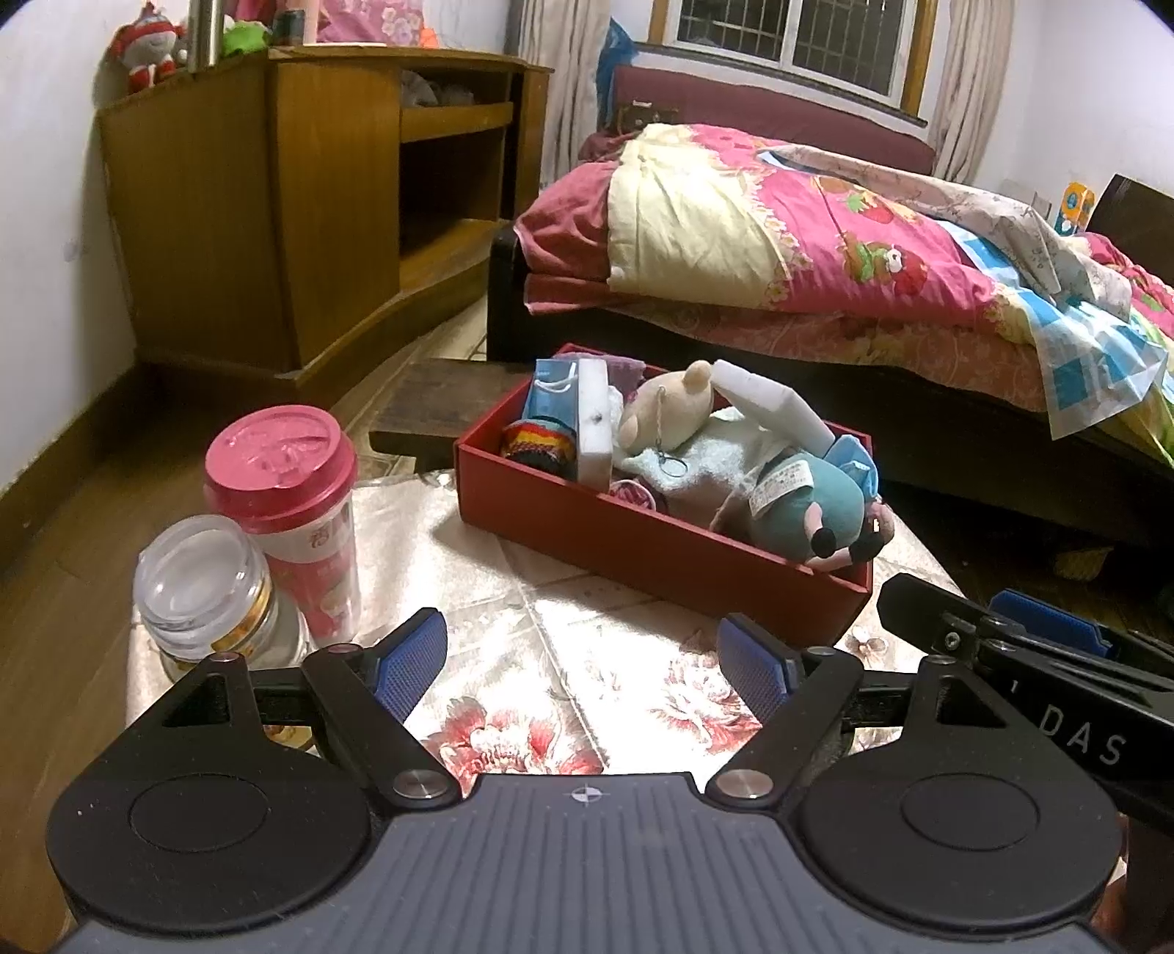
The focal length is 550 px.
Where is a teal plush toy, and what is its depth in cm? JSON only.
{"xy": [815, 505], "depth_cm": 29.6}
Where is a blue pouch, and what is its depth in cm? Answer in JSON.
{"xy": [553, 392], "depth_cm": 42.2}
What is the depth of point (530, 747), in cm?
27.8
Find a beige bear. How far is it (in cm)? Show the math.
Pixel: (665, 412)
Opposite edges: (654, 378), (679, 446)
Size in the image = sqrt((679 - 654)**2 + (446 - 378)**2) = 72 px
Physical size ~ 5.2 cm
Distance from the camera = focal length * physical size / size in the image = 550 * 5.2 / 72 = 39.7 cm
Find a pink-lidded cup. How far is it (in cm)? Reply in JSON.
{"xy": [290, 514], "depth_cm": 21.8}
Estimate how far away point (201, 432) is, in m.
0.833
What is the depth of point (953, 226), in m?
0.553
